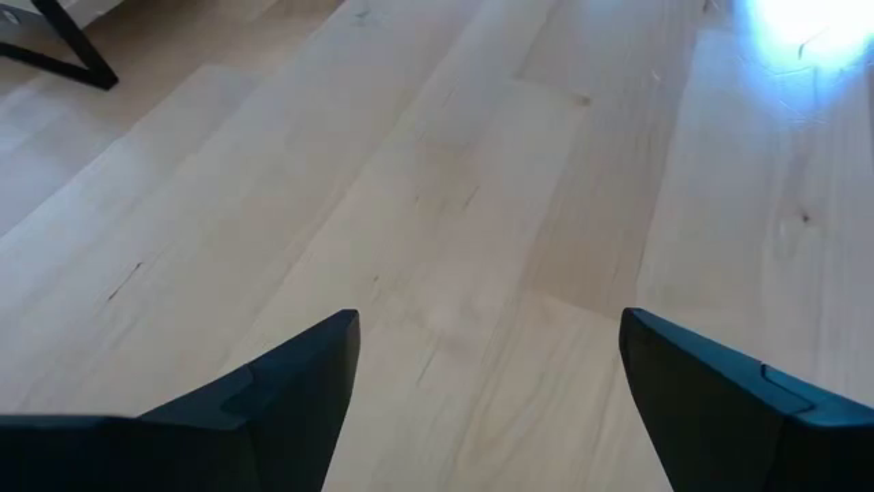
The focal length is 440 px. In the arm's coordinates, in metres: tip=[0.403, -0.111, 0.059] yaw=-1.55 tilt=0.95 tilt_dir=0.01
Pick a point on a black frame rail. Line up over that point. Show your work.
Black frame rail: pixel (96, 74)
Where the gripper would land: (466, 403)
Offset right in the picture ~ -0.214 m
Offset up in the picture ~ 0.186 m
Picture right, in the arm's axes = (cos(yaw), sin(yaw)) = (cos(-1.55), sin(-1.55)) = (0.021, -1.000)
Picture up, in the arm's axes = (-sin(yaw), cos(yaw)) = (1.000, 0.021)
Move = offset right * picture right + offset up * picture up = -0.214 * (0.021, -1.000) + 0.186 * (1.000, 0.021) = (0.182, 0.218) m
New position = tip + move = (0.403, -0.111) + (0.182, 0.218) = (0.585, 0.107) m
Length of the move = sqrt(0.182**2 + 0.218**2) = 0.284 m
Lined up already (within 0.02 m)? 0.284 >= 0.02, so no
